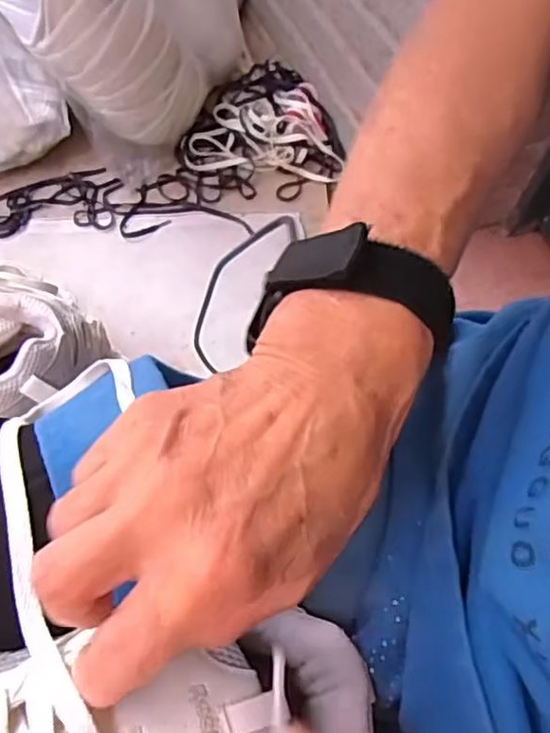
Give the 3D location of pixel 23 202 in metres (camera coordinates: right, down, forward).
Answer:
(-0.374, -0.240, 0.917)

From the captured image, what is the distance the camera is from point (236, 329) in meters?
0.833

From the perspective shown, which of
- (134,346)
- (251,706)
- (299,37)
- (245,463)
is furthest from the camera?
(299,37)

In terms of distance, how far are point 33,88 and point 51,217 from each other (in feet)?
0.600

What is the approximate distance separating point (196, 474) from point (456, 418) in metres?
0.162

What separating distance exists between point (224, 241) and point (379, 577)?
696 millimetres

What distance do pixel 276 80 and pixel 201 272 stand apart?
1.276 ft

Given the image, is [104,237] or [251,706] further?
[104,237]

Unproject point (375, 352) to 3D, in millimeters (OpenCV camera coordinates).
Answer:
(31, -4, 211)

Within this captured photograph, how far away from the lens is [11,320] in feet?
1.544

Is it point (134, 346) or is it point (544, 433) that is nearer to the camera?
point (544, 433)

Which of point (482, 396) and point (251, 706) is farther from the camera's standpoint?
point (482, 396)

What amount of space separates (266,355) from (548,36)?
0.532 feet

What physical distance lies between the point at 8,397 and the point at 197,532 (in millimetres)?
323

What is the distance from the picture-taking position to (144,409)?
0.201 metres

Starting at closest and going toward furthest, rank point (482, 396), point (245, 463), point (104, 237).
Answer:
point (245, 463) < point (482, 396) < point (104, 237)

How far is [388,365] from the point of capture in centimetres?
21.1

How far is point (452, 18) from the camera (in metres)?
0.260

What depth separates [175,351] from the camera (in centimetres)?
80.4

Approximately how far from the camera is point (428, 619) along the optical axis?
25.5 centimetres

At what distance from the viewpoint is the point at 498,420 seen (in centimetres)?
27.8

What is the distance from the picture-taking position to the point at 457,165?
241 millimetres

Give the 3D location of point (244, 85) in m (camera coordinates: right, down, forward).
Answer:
(-0.056, -0.454, 1.064)
